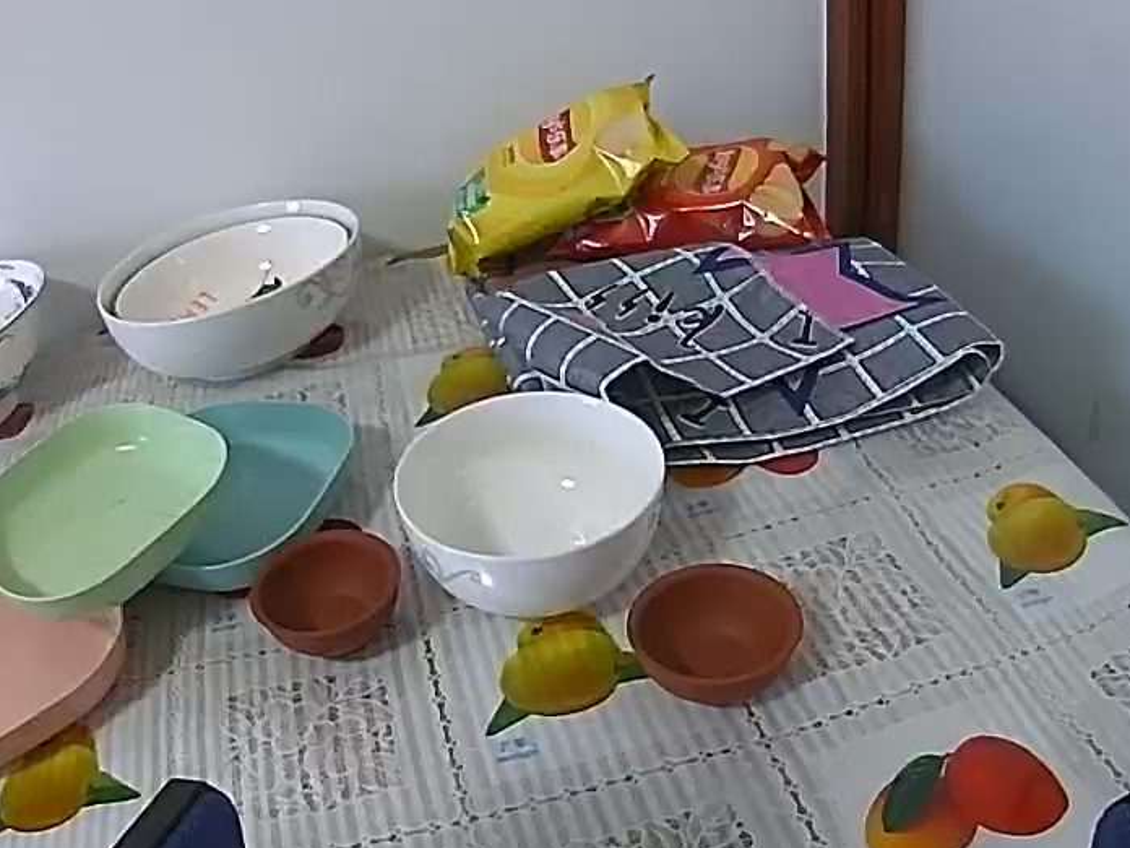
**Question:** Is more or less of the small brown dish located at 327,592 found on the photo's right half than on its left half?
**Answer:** less

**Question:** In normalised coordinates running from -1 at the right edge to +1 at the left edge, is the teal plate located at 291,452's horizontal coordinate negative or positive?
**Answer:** positive

